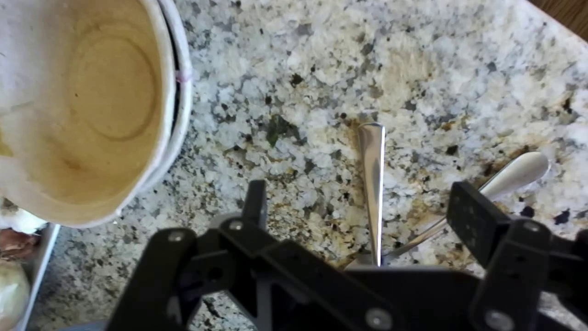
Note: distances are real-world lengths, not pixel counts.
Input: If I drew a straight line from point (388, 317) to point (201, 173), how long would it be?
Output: 265 mm
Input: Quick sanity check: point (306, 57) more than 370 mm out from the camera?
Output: no
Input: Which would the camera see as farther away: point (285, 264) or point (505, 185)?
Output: point (505, 185)
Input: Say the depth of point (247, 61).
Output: 269 mm
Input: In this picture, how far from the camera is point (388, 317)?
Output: 69 mm
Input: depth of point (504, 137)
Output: 234 mm
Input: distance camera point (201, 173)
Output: 310 mm
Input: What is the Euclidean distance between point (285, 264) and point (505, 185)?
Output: 216 mm
